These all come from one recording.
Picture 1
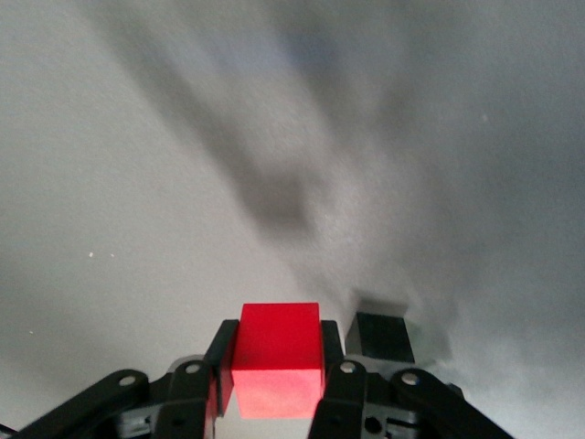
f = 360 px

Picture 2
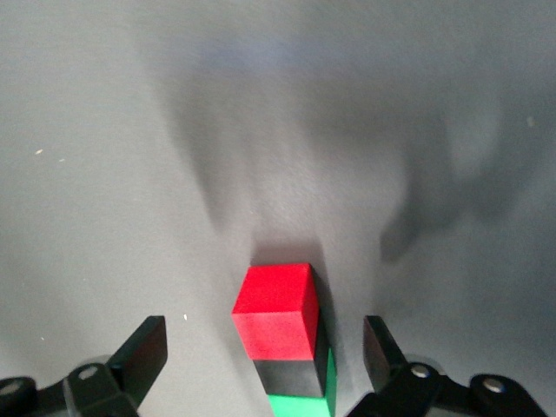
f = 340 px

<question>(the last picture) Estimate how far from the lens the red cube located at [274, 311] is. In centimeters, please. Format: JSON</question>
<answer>{"answer_cm": 15}</answer>
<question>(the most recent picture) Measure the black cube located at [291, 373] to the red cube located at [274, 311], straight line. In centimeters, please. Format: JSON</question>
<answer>{"answer_cm": 4}</answer>
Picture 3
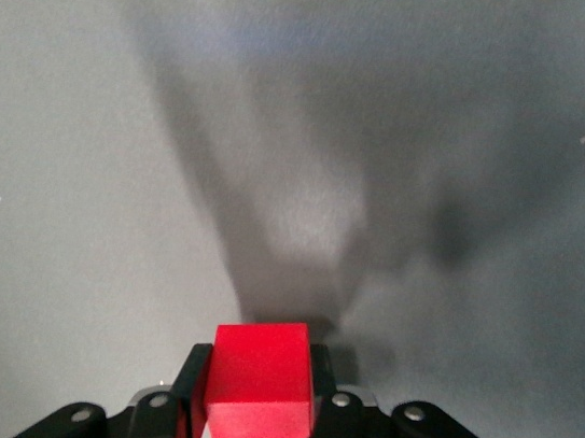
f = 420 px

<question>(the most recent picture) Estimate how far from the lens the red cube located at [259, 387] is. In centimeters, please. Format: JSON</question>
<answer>{"answer_cm": 13}</answer>
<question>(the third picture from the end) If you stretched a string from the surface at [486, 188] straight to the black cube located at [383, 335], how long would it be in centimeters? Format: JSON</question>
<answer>{"answer_cm": 11}</answer>
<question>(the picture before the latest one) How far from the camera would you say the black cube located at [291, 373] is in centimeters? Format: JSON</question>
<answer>{"answer_cm": 17}</answer>
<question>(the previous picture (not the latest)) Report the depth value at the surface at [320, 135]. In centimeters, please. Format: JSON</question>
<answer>{"answer_cm": 14}</answer>
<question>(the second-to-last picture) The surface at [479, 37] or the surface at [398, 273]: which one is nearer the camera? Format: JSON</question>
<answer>{"answer": "surface at [479, 37]"}</answer>
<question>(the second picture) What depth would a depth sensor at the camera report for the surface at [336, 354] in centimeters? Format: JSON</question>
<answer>{"answer_cm": 21}</answer>
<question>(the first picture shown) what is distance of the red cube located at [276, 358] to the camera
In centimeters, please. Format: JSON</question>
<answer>{"answer_cm": 13}</answer>
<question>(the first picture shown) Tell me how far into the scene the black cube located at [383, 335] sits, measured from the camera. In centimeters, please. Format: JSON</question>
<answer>{"answer_cm": 22}</answer>
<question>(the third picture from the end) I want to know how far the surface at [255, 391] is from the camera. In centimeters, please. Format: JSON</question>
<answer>{"answer_cm": 13}</answer>
